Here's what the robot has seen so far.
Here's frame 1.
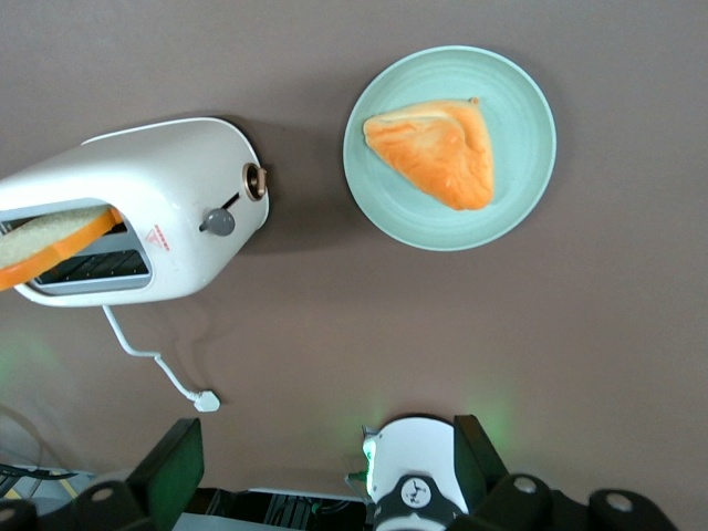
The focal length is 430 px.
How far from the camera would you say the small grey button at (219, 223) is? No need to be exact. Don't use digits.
thirty-five centimetres

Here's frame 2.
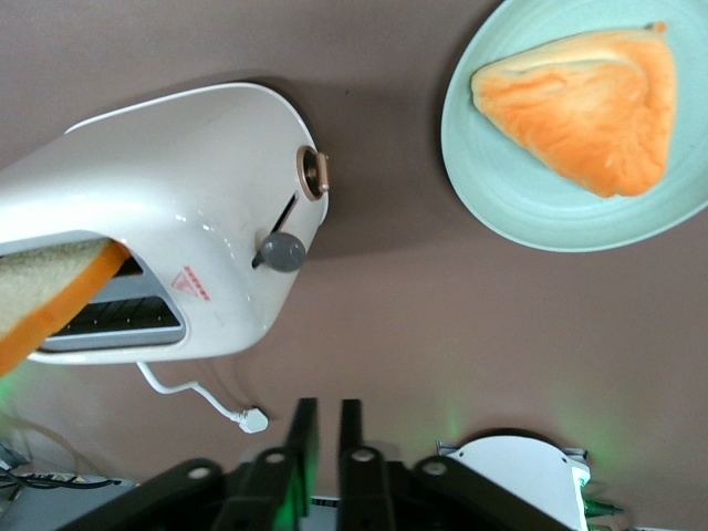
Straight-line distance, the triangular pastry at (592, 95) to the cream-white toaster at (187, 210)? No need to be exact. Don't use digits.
twenty-three centimetres

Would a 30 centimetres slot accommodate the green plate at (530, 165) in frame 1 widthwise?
yep

